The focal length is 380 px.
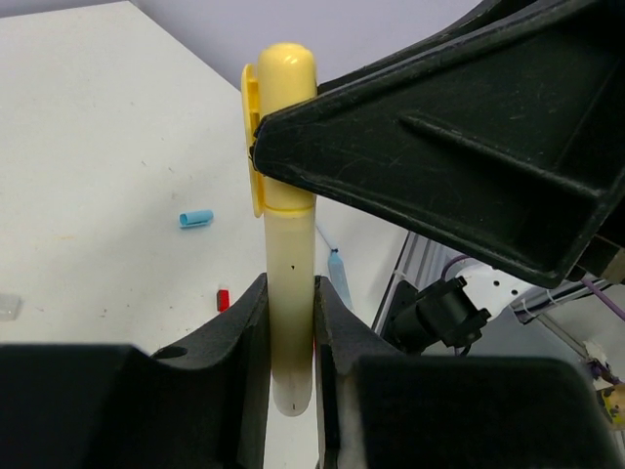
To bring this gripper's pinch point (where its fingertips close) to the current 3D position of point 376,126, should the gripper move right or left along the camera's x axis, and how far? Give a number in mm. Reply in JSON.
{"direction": "right", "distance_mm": 21}

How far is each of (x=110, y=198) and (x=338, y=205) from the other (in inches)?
14.64

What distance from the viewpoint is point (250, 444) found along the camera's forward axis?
0.08 meters

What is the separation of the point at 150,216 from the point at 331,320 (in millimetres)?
444

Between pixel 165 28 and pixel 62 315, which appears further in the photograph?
pixel 165 28

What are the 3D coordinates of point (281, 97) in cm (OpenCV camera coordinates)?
(-0.7, -3.3, 9.0)

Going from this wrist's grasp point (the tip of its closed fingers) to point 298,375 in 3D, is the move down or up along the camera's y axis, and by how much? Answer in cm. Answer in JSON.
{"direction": "down", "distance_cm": 2.8}

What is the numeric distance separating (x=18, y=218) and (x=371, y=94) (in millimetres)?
455

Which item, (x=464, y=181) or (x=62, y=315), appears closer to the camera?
(x=464, y=181)

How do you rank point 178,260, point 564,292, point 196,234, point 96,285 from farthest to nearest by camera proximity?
point 564,292
point 196,234
point 178,260
point 96,285

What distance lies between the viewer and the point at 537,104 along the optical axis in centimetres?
8.8

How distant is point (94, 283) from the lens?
405 mm

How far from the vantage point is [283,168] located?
0.294ft

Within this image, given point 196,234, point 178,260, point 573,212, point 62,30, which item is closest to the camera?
point 573,212

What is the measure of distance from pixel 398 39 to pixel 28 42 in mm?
550

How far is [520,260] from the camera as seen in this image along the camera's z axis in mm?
94

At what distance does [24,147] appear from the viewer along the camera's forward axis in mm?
450

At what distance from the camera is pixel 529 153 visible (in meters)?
0.09

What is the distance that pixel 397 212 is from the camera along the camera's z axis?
9.2 centimetres

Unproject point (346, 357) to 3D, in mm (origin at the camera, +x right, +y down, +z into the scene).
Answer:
(7, 23, 73)

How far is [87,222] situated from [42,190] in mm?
61

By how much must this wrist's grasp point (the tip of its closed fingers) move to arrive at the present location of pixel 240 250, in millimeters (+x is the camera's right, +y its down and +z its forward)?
(-91, 1, 378)

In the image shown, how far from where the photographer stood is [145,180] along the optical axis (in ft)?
1.68

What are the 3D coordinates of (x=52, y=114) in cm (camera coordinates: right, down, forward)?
(-33.8, -16.0, 49.3)

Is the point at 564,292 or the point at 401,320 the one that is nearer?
the point at 401,320

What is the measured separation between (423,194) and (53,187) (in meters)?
0.48

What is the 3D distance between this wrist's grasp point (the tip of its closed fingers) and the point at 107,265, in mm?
352
